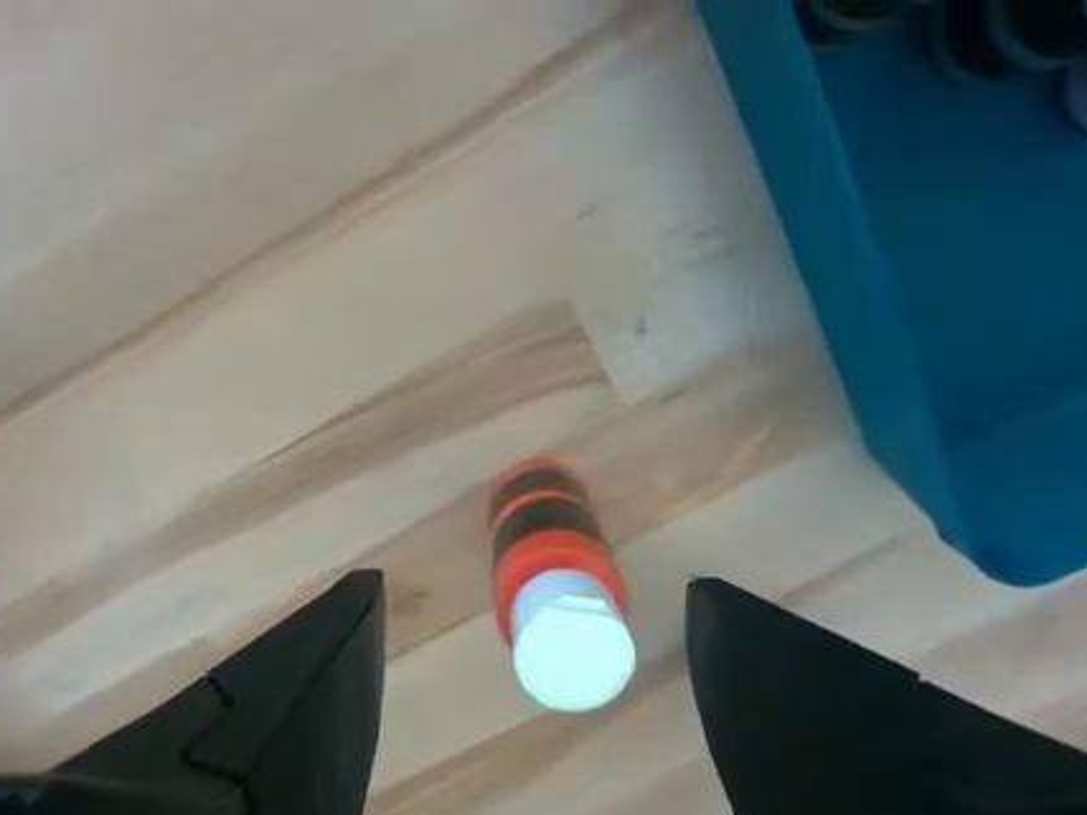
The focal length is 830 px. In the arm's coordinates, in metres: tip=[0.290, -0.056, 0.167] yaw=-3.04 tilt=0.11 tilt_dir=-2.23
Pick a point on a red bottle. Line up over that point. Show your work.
Red bottle: at (547, 590)
Where the gripper would land: (455, 390)
Offset right in the picture ≈ 0.015 m
Offset up in the picture ≈ -0.031 m
Picture right, in the arm's axes = (cos(yaw), sin(yaw)) = (cos(-3.04), sin(-3.04)) = (-0.995, -0.101)
Picture up, in the arm's axes = (-sin(yaw), cos(yaw)) = (0.101, -0.995)
Move = offset right * picture right + offset up * picture up = 0.015 * (-0.995, -0.101) + (-0.031) * (0.101, -0.995) = (-0.018, 0.029) m
Target = tip + move = (0.290, -0.056) + (-0.018, 0.029) = (0.272, -0.027) m
Distance to move = sqrt((-0.018)^2 + 0.029^2) = 0.034 m
Lined up before moving (within 0.02 m)? 0.034 >= 0.02, so no
